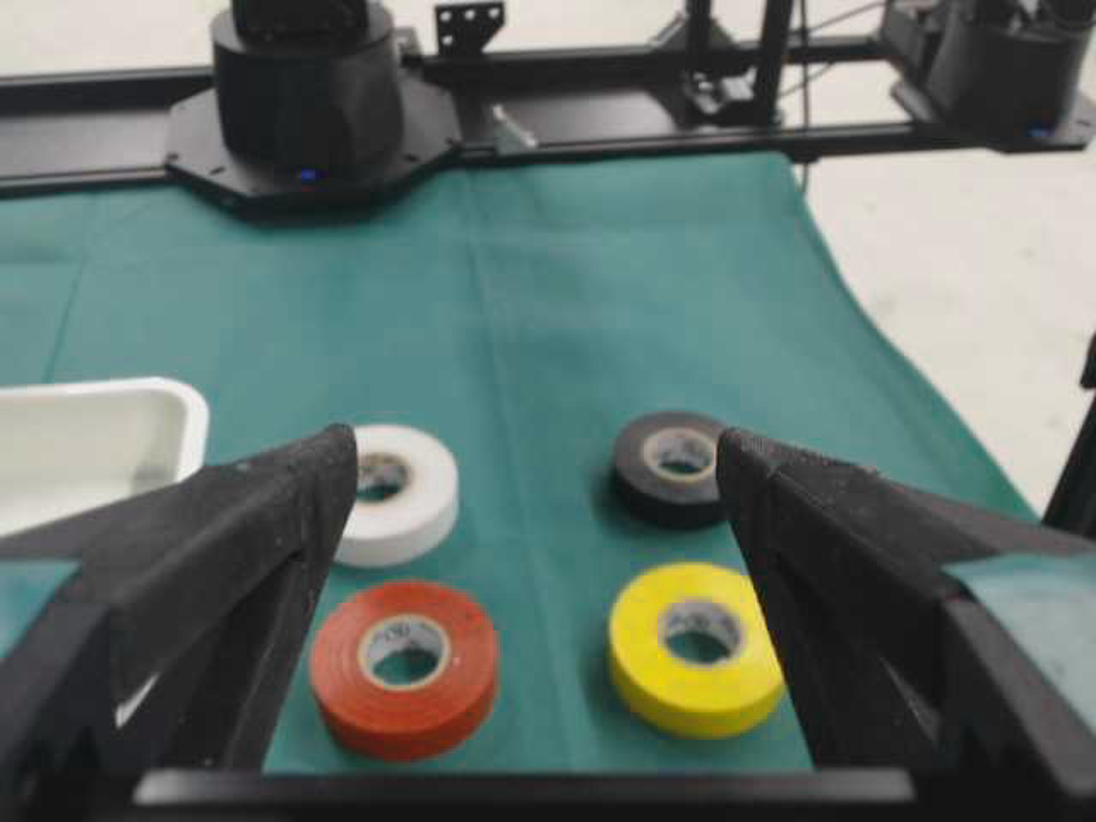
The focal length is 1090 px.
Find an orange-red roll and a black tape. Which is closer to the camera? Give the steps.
Orange-red roll: pixel (398, 723), depth ≈ 40.2 cm
Black tape: pixel (663, 454), depth ≈ 53.9 cm
Compare the depths: 40.2 < 53.9
Answer: orange-red roll
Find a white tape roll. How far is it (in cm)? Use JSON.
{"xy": [405, 509], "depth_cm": 48.8}
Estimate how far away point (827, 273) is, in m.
0.686
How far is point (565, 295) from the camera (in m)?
0.658
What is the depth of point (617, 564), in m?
0.490
